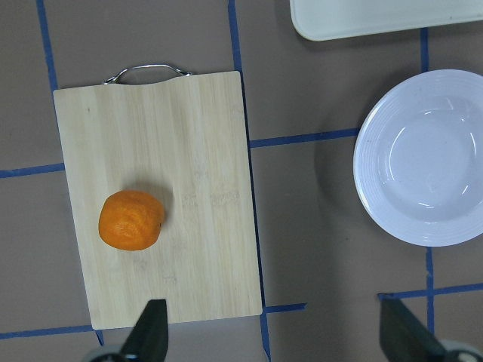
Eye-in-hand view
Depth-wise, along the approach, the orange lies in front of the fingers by 240 millimeters.
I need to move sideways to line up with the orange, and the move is 143 millimeters to the left.
